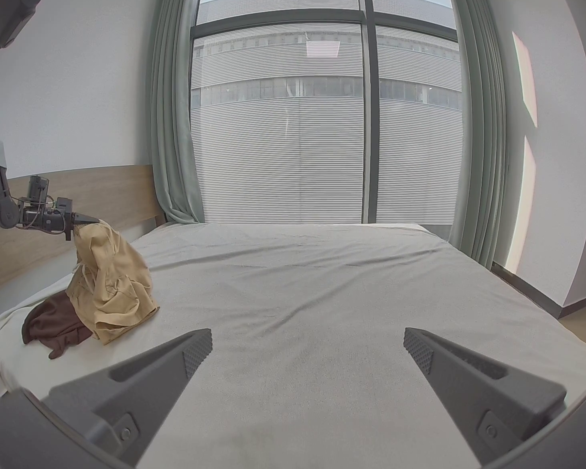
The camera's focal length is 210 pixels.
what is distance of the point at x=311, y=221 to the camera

around 163.7 cm

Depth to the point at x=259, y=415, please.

around 29.2 cm

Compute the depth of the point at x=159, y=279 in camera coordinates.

around 73.4 cm

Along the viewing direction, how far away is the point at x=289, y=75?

around 132.1 cm

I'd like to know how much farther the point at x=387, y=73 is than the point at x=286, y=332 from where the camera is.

around 67.0 cm

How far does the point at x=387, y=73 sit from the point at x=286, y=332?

around 170.6 cm

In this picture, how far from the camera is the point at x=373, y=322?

around 49.7 cm

